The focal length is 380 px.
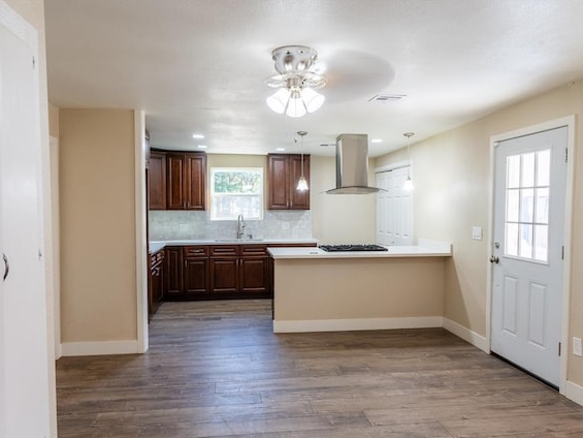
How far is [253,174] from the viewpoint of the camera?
6.47m

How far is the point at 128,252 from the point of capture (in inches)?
145

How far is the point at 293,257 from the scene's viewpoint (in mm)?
4310

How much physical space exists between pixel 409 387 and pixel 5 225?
9.49 feet

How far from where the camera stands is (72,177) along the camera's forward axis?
359 cm

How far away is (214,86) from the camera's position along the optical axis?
2.86m

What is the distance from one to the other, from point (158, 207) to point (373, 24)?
4.60m

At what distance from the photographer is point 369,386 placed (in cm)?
303

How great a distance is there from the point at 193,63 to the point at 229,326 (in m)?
3.08

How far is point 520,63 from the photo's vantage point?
7.94 feet

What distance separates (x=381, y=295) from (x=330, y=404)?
2.00 metres

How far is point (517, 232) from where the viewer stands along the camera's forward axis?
3424 millimetres

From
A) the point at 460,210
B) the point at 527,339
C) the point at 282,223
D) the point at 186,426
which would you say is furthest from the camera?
the point at 282,223

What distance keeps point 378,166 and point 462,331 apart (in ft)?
10.8

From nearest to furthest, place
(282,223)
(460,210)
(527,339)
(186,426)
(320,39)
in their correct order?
(320,39) < (186,426) < (527,339) < (460,210) < (282,223)

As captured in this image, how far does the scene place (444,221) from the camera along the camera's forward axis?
460cm

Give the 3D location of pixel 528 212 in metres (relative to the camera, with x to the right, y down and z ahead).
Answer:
(2.03, -0.06, 3.30)

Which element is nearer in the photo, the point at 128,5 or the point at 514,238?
the point at 128,5

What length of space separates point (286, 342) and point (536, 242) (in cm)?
250

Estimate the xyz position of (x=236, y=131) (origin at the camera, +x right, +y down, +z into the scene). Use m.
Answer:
(-0.65, -1.04, 4.57)

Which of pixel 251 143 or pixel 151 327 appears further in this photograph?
pixel 251 143

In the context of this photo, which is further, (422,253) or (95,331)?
(422,253)

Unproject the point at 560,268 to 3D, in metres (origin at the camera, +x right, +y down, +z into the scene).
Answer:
(2.05, 0.37, 2.95)
